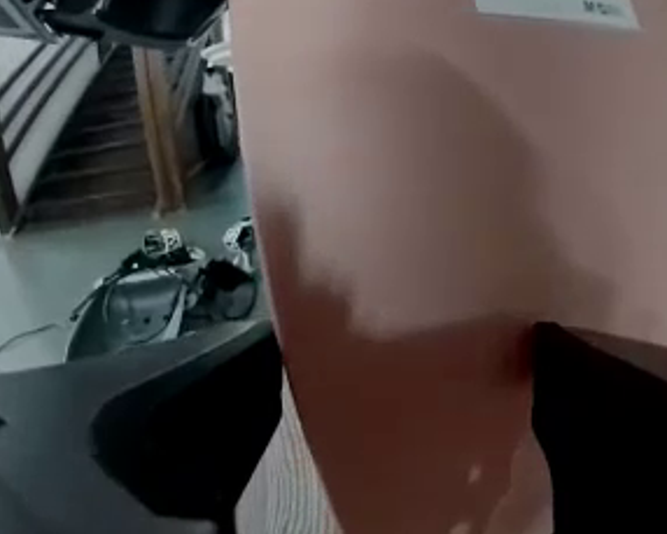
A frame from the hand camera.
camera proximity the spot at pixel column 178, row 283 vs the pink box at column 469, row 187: pink box at column 469, row 187
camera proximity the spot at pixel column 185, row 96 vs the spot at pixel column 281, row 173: spot at pixel column 281, row 173
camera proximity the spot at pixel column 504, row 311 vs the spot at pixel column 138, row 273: spot at pixel column 504, row 311
